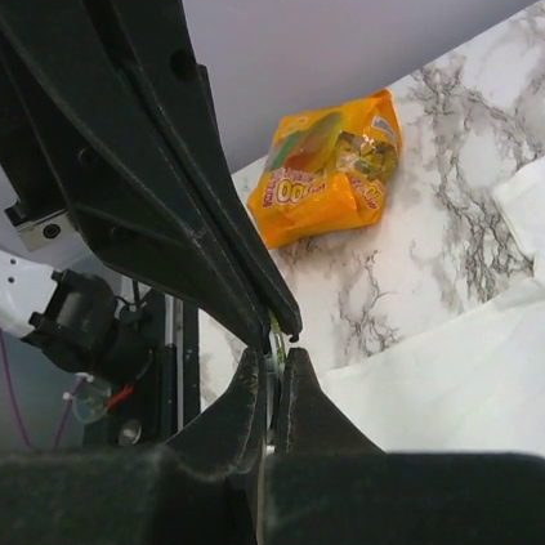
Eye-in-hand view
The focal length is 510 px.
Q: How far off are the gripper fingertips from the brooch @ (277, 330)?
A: 1.0 cm
